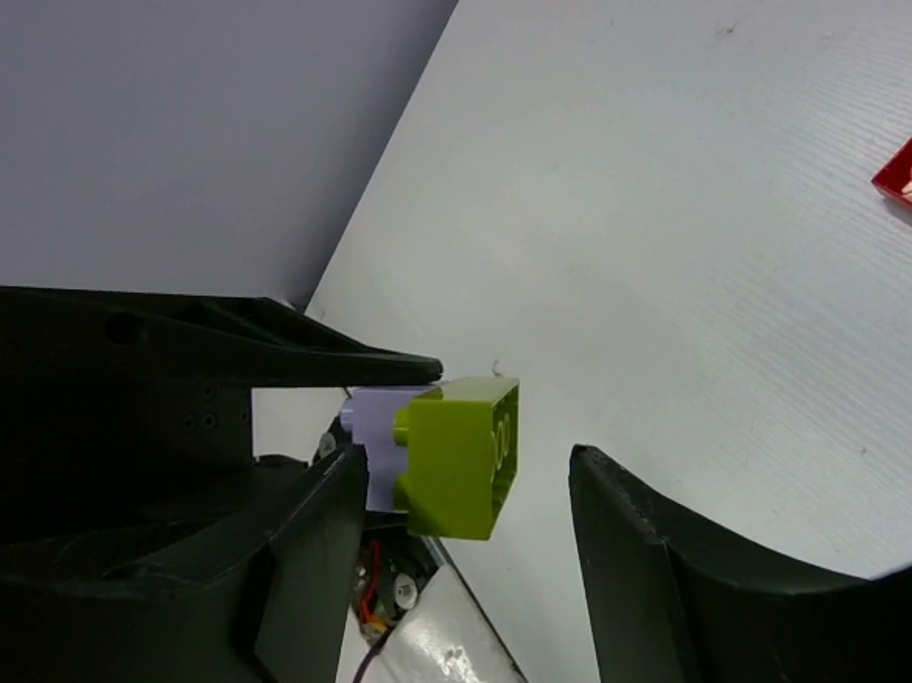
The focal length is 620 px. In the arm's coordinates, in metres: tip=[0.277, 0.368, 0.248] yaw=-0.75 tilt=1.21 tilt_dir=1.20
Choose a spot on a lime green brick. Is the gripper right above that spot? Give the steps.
Lime green brick: pixel (461, 455)
Where the gripper would land: (466, 456)
Gap right in the picture ≈ 0.006 m
Gap up in the picture ≈ 0.000 m
Picture right, in the arm's axes = (cos(yaw), sin(yaw)) = (cos(-0.75), sin(-0.75)) = (0.732, -0.682)
Picture up, in the arm's axes = (-sin(yaw), cos(yaw)) = (0.682, 0.732)
Move = gap right · picture right + gap up · picture up = 0.006 · (0.732, -0.682) + 0.000 · (0.682, 0.732) = (0.004, -0.004) m
Target = tip + move = (0.277, 0.368) + (0.004, -0.004) = (0.281, 0.364) m
Distance to move = √(0.004² + (-0.004)²) = 0.006 m
Lined up (within 0.02 m)? 0.006 < 0.02, so yes
